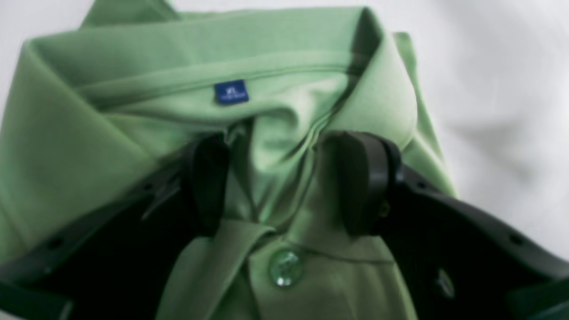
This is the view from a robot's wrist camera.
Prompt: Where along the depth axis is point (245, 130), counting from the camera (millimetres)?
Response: 110 mm

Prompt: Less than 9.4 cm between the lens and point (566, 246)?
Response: no

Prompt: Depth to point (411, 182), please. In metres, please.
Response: 0.077 m

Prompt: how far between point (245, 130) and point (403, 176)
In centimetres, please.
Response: 6.8 cm

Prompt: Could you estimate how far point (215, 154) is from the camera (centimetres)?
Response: 9.7 cm

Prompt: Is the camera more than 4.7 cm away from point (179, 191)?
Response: yes

